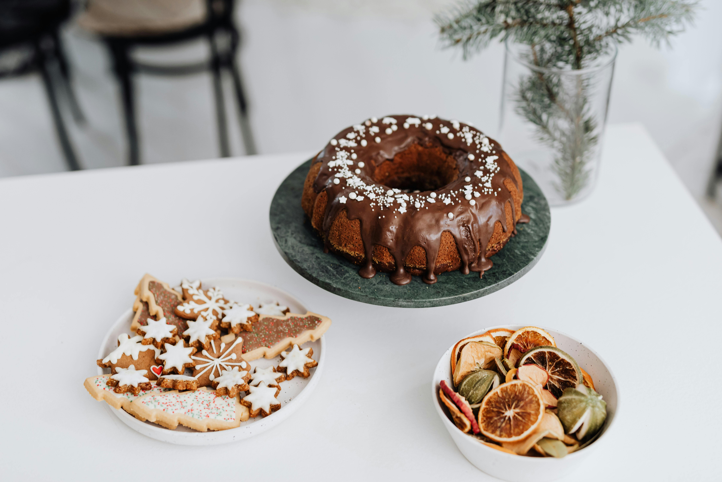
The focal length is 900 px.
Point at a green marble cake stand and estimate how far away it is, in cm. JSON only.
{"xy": [380, 285], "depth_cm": 92.8}
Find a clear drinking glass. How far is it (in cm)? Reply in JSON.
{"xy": [554, 121], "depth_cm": 112.7}
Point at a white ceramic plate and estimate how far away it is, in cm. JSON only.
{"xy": [251, 425], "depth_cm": 86.2}
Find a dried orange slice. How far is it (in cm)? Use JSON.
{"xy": [511, 411], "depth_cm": 82.2}
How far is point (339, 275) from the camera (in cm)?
93.7
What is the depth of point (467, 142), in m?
1.032
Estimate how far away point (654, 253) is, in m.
1.098
